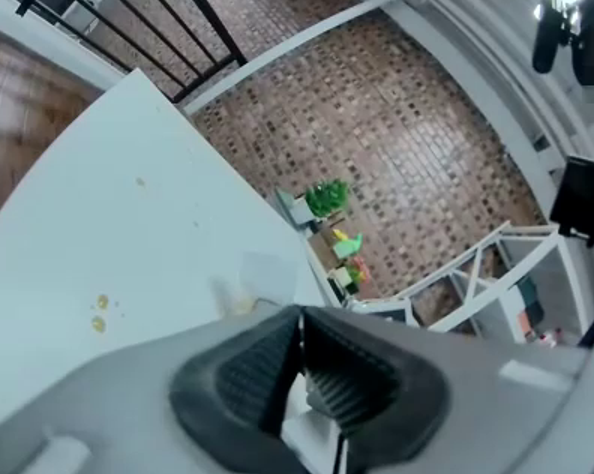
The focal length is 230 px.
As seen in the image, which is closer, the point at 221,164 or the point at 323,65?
the point at 221,164

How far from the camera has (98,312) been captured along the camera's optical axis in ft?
0.487

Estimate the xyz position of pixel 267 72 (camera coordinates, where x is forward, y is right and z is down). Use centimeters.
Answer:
(163.9, -25.7, -142.8)

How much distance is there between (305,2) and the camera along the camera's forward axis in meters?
1.531

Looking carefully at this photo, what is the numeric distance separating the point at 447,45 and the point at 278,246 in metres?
2.228

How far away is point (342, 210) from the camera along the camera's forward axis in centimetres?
157.7

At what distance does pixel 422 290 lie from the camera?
1.479 metres

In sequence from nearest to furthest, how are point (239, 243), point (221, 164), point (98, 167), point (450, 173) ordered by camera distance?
1. point (98, 167)
2. point (239, 243)
3. point (221, 164)
4. point (450, 173)

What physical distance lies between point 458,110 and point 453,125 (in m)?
0.147

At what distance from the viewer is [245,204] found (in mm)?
582

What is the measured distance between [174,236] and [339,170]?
145.3cm

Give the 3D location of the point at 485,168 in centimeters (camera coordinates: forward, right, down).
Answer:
(134.6, 140.8, -45.2)

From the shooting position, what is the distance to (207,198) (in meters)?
0.412

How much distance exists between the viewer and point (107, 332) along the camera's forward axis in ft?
0.489

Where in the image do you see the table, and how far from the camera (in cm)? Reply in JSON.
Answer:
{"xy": [104, 237], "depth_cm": 18.1}

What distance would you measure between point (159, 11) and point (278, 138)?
10.101ft

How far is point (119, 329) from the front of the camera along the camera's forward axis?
16.0 cm

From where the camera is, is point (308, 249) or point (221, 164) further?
point (308, 249)
